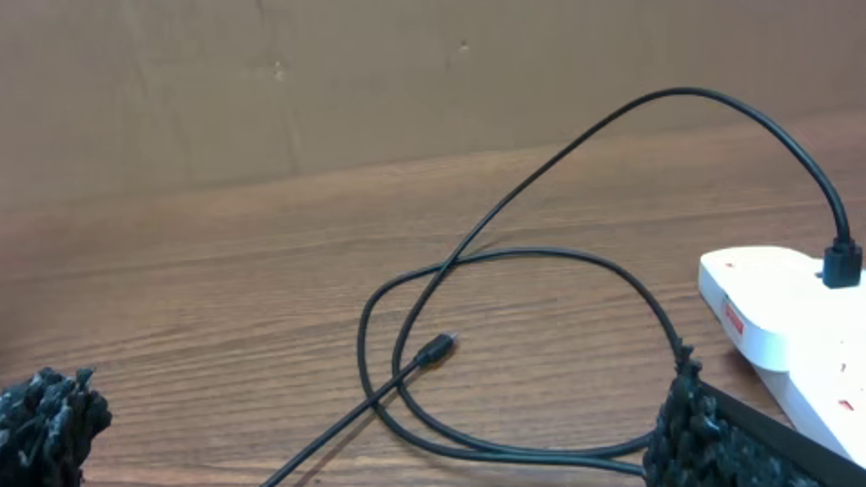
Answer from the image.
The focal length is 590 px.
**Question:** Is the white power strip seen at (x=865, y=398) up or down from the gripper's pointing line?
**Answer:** down

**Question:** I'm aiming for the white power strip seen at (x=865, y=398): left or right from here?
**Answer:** right

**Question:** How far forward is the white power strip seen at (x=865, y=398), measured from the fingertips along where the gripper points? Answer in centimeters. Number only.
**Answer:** 12.5

